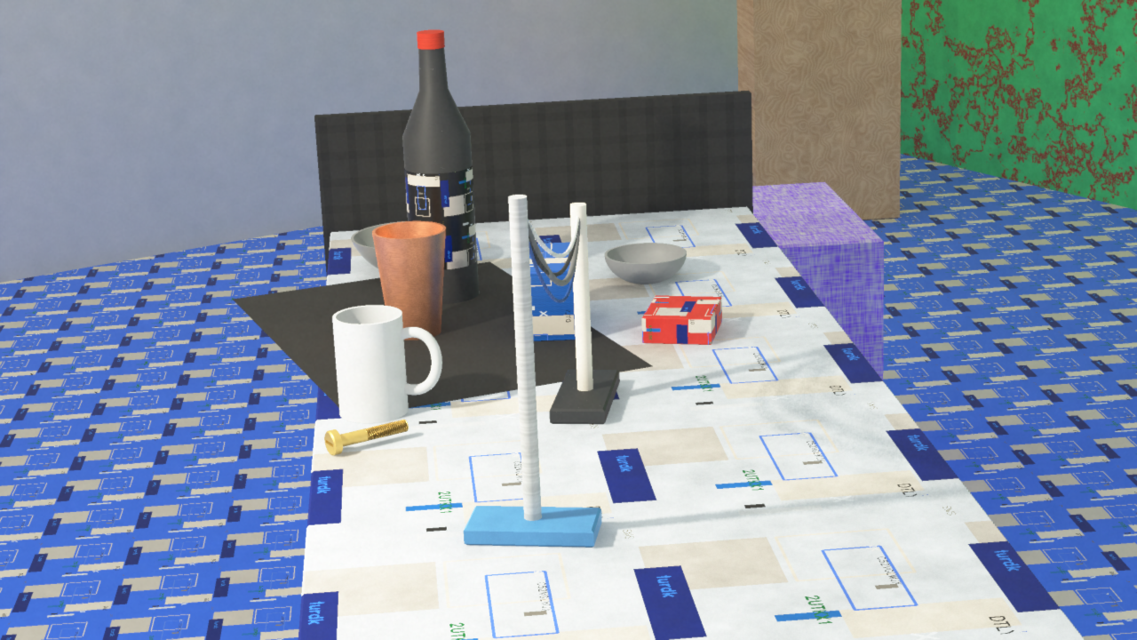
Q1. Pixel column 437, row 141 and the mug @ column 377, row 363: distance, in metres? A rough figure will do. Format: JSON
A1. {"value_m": 0.4}

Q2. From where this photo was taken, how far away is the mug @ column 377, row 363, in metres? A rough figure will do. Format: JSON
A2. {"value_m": 1.9}

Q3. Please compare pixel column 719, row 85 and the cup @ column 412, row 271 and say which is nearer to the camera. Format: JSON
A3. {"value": "cup @ column 412, row 271"}

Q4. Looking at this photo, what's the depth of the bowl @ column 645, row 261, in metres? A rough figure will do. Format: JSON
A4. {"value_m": 2.4}

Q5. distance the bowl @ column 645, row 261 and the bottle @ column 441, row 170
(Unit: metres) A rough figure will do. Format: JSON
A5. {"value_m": 0.3}

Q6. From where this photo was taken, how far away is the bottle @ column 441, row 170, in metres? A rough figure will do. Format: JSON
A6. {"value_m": 2.2}

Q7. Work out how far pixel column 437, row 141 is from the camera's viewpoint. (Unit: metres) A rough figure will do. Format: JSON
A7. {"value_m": 2.2}

